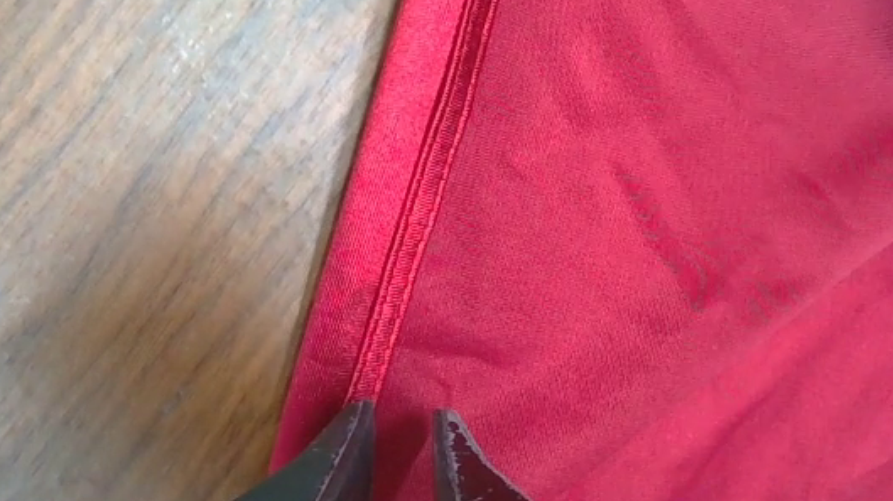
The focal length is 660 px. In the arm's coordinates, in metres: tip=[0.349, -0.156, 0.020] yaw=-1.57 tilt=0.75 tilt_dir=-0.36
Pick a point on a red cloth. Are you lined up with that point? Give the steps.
Red cloth: pixel (654, 223)
Going straight down, the gripper lands at: (394, 415)
Gap right in the picture: about 0.070 m
Gap up in the picture: about 0.044 m
Picture right, in the arm's axes = (cos(yaw), sin(yaw)) = (cos(-1.57), sin(-1.57)) = (0.001, -1.000)
Picture up, in the arm's axes = (-sin(yaw), cos(yaw)) = (1.000, 0.001)
Move = gap right * picture right + gap up * picture up = 0.070 * (0.001, -1.000) + 0.044 * (1.000, 0.001) = (0.044, -0.070) m
Goal = tip + move = (0.349, -0.156) + (0.044, -0.070) = (0.393, -0.226) m
Distance to move = sqrt(0.044^2 + (-0.070)^2) = 0.083 m
Lined up (within 0.02 m)? 0.083 >= 0.02, so no
